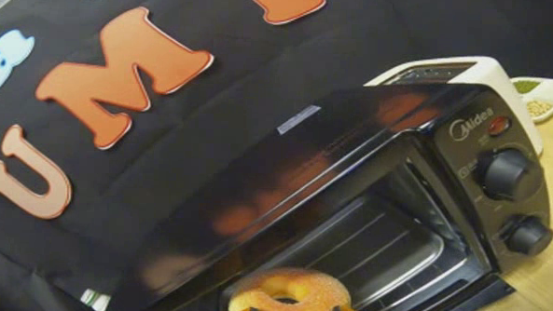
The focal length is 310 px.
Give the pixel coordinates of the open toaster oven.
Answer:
(344,214)

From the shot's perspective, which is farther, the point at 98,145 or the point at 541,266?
the point at 98,145

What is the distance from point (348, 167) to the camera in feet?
0.462

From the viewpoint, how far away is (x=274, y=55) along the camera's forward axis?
2.313ft

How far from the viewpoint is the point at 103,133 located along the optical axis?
0.722m

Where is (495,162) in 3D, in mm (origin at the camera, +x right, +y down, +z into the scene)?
(106, -1, 121)

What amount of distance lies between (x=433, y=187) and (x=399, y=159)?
2.6cm

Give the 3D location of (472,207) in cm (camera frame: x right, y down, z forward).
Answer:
(10.2, 2.7, 13.3)

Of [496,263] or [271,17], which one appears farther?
[271,17]

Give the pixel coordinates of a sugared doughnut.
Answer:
(290, 308)

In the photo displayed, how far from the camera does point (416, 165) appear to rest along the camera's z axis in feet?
0.436

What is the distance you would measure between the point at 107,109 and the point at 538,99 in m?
0.892

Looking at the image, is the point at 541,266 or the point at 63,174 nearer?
the point at 541,266

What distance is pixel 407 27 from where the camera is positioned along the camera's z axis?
0.688 meters

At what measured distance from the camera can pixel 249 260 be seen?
143 millimetres

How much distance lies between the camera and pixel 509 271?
0.155m

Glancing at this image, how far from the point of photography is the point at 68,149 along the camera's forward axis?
2.377ft

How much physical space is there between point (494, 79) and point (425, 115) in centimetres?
18.6

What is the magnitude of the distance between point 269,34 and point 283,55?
70 millimetres
